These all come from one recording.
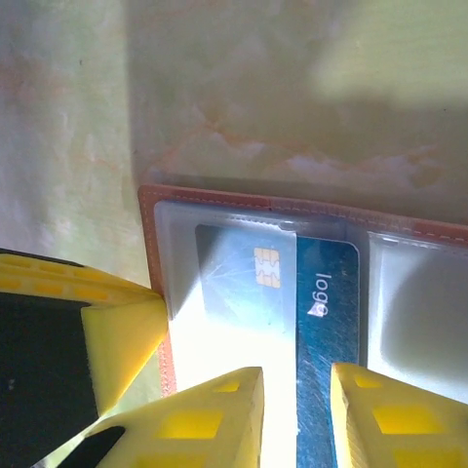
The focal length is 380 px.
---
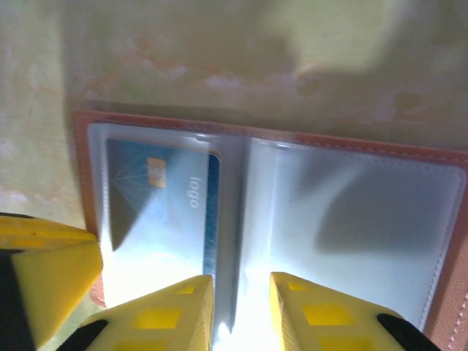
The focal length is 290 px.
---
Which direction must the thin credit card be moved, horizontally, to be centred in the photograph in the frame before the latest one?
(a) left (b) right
(a) left

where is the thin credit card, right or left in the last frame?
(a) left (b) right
(a) left

